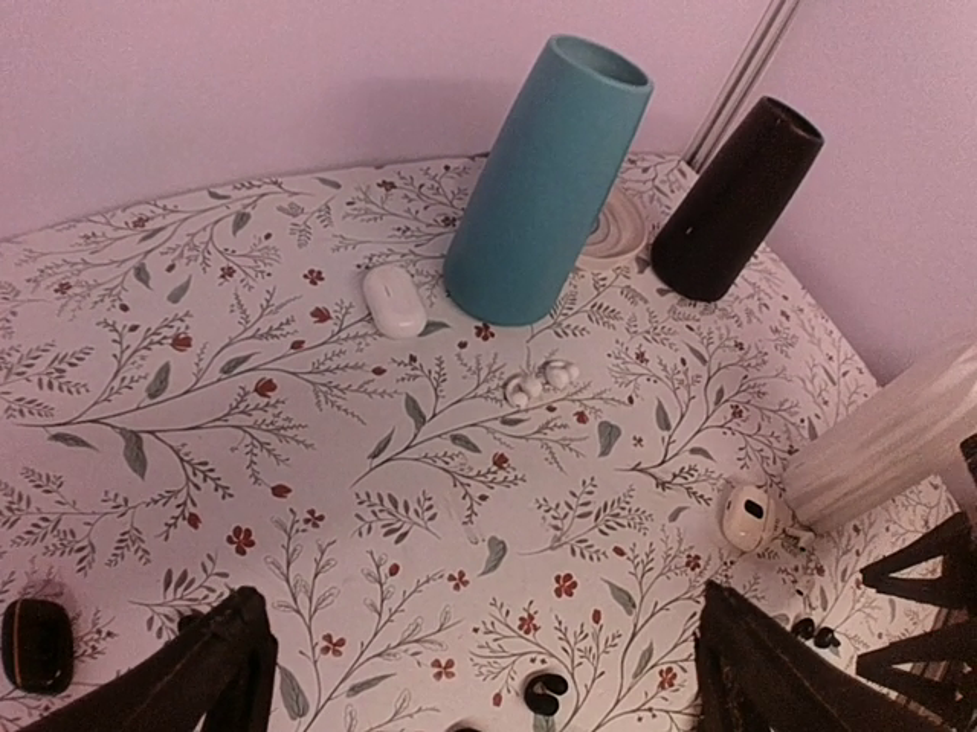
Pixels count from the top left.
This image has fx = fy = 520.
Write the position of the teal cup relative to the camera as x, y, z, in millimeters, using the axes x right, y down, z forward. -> 44, -122, 291
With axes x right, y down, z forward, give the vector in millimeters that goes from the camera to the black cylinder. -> 230, -145, 418
